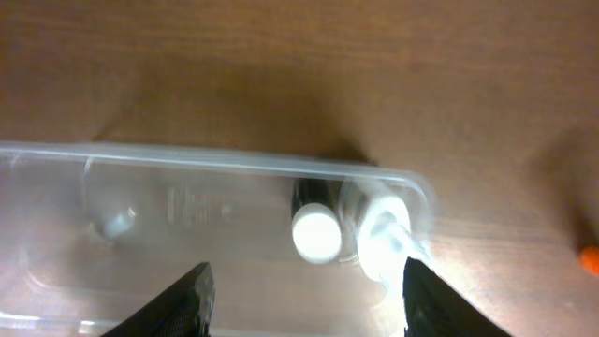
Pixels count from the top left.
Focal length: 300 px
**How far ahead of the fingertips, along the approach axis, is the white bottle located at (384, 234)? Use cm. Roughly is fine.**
Estimated 8 cm.

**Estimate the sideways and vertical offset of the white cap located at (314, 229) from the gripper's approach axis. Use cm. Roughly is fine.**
Move 1 cm right and 4 cm down.

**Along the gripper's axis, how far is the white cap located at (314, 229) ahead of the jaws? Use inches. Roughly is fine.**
The white cap located at (314, 229): 3 in.

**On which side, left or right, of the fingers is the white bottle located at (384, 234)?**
Confirmed: right.

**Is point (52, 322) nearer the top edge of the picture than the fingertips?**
No.

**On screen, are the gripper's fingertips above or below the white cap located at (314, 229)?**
In the picture, the gripper's fingertips are below the white cap located at (314, 229).

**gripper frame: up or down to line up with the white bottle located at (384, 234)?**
Shift down.

